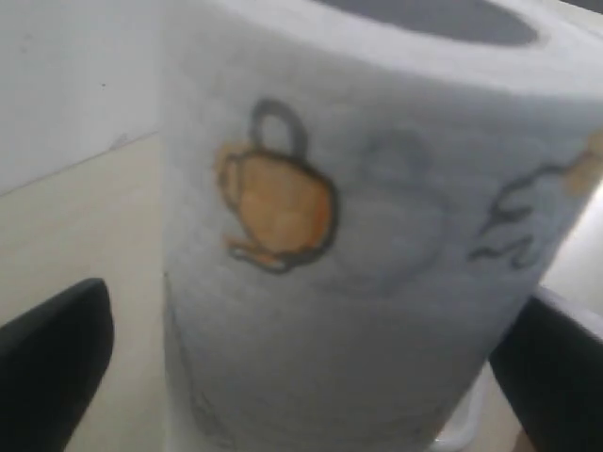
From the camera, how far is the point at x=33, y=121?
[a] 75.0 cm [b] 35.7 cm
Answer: b
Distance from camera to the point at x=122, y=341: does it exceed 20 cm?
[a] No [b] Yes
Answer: b
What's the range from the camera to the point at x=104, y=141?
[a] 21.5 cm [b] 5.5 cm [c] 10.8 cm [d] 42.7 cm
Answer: d
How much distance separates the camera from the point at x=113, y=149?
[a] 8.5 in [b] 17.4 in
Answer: b
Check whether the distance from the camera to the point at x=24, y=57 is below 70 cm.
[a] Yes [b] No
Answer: a
